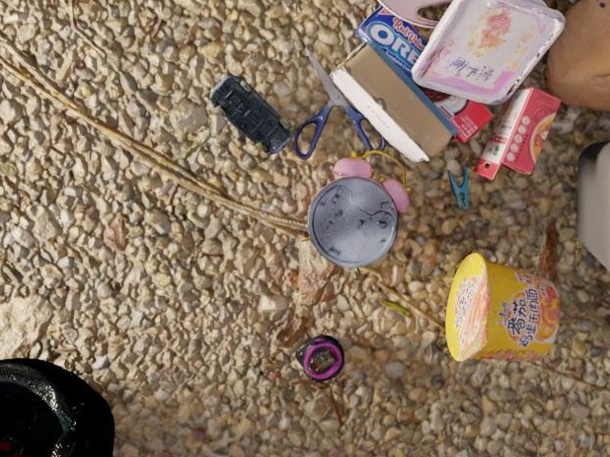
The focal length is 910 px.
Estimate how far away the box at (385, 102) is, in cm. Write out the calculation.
Edge pixels: (348, 55), (440, 153)
True span ≈ 17.4 cm
Span in the image = √((440 - 348)² + (153 - 55)²) = 134 px
Depth = focal length × true span / span in the image = 910 × 17.4 / 134 = 118.2 cm
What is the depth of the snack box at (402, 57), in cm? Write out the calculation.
Edge pixels: (370, 15), (479, 131)
True span ≈ 20.9 cm
Span in the image = √((479 - 370)² + (131 - 15)²) = 159 px
Depth = focal length × true span / span in the image = 910 × 20.9 / 159 = 119.6 cm
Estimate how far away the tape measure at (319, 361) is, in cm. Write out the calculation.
Edge pixels: (303, 370), (341, 346)
True span ≈ 6.0 cm
Span in the image = √((341 - 303)² + (370 - 346)²) = 45 px
Depth = focal length × true span / span in the image = 910 × 6.0 / 45 = 121.3 cm
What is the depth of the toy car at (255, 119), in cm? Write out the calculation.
Edge pixels: (218, 83), (284, 147)
True span ≈ 12.0 cm
Span in the image = √((284 - 218)² + (147 - 83)²) = 92 px
Depth = focal length × true span / span in the image = 910 × 12.0 / 92 = 118.7 cm
